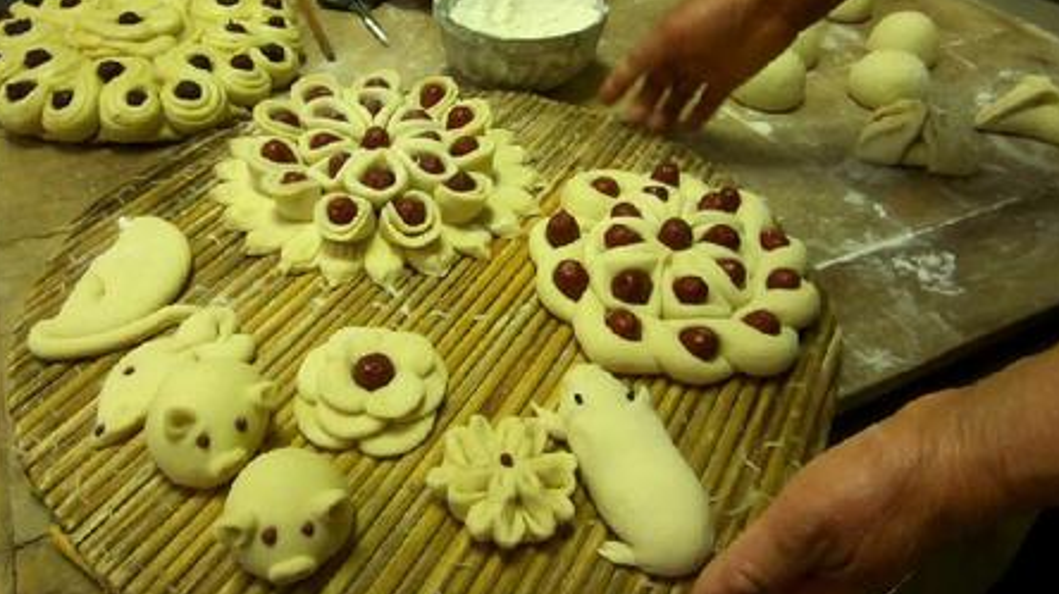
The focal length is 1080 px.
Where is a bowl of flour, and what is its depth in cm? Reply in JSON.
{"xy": [518, 27], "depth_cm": 97.5}
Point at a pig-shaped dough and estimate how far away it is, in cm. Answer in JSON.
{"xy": [633, 473], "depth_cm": 63.6}
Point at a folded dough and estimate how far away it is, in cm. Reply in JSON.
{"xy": [120, 294], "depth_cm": 73.0}
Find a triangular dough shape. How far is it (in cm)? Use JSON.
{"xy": [1045, 118], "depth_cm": 95.4}
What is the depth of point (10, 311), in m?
0.752
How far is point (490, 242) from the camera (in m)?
0.813
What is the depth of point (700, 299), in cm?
73.9
